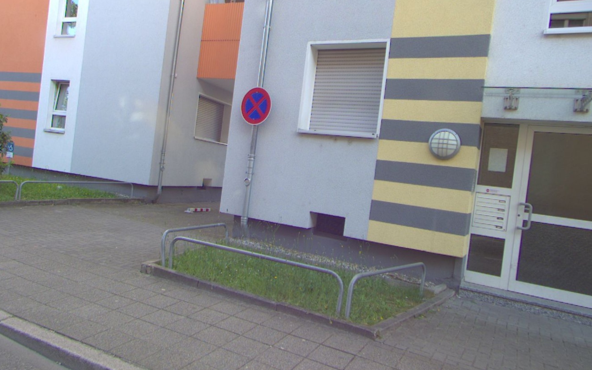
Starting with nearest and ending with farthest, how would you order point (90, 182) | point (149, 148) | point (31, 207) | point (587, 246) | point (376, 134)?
1. point (587, 246)
2. point (376, 134)
3. point (31, 207)
4. point (149, 148)
5. point (90, 182)

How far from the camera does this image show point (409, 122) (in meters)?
6.22

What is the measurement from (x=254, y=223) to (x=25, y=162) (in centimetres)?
979

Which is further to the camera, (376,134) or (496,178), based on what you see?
(376,134)

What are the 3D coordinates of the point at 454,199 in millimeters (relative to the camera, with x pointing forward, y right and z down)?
(5995, 2049, 184)

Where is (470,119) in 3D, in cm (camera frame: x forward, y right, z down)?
(591, 223, -82)

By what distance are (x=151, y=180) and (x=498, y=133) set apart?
337 inches

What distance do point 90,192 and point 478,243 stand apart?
8.89 metres

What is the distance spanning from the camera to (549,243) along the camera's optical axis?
5.84 meters

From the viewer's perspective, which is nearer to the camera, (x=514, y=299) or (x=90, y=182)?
(x=514, y=299)

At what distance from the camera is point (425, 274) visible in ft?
20.3

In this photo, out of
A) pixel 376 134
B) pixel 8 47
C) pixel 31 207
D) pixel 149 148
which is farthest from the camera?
pixel 8 47

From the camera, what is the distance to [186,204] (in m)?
13.1

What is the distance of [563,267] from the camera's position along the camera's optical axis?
19.1 ft

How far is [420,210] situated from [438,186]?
1.28 feet

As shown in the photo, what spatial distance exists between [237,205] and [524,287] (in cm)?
427

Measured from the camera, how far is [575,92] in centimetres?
551

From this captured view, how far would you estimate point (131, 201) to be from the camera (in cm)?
1134

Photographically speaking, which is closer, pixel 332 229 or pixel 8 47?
pixel 332 229

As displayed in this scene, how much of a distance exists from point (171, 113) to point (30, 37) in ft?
18.5

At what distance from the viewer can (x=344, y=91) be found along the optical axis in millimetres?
6929

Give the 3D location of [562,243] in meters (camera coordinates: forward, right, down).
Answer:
(5.82, 3.29, 0.70)

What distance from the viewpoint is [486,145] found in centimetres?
620
